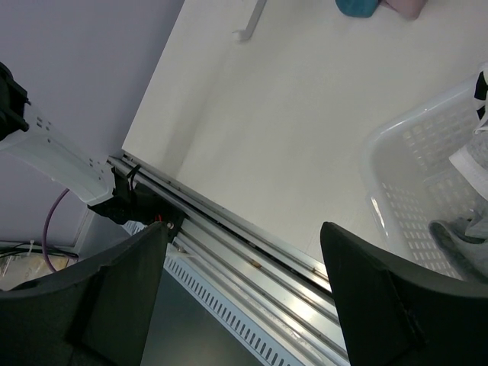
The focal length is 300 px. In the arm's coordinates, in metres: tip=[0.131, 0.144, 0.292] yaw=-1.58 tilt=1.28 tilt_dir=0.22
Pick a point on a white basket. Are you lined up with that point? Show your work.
White basket: pixel (415, 187)
Going straight down, the gripper lands at: (386, 261)
Error right in the picture ≈ 0.049 m
Error up in the picture ≈ 0.079 m
Picture right, in the arm's axes = (cos(yaw), sin(yaw)) = (cos(-1.58), sin(-1.58)) = (-0.009, -1.000)
Picture up, in the arm's axes = (-sin(yaw), cos(yaw)) = (1.000, -0.009)
Move = error right × picture right + error up × picture up = 0.049 × (-0.009, -1.000) + 0.079 × (1.000, -0.009) = (0.079, -0.050) m
Target = tip + move = (0.131, 0.144) + (0.079, -0.050) = (0.210, 0.094) m
Length of the move = √(0.079² + (-0.050)²) = 0.093 m
Lined up (within 0.02 m)? 0.093 ≥ 0.02, so no
